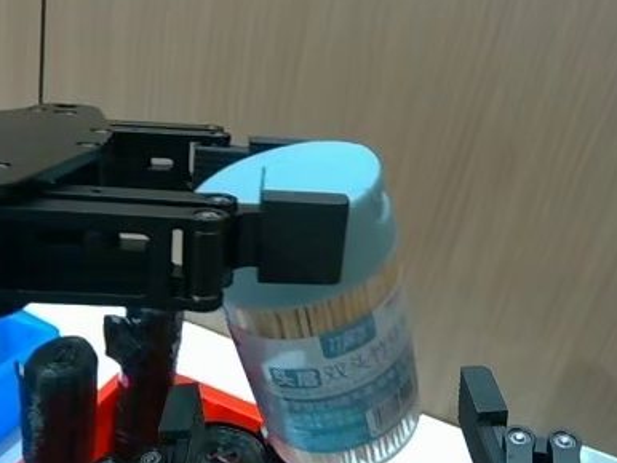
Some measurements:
Operator: Give a pixel on a jar, and its distance along the optical axis in m. Not visible? Then just say missing.
Robot: (330,334), 0.151 m
Operator: From this vantage point, how far off is the spot at (55,0) (m)? Reply in plain English.
Robot: I'd say 0.608 m.
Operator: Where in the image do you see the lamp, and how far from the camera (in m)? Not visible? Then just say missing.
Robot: missing
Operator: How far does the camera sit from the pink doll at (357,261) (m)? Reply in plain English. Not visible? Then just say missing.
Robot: missing
Operator: distance from camera to the spot at (526,174) (m)? Reply in plain English.
Robot: The depth is 0.512 m.
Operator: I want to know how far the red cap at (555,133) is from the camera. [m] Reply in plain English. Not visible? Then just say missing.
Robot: missing
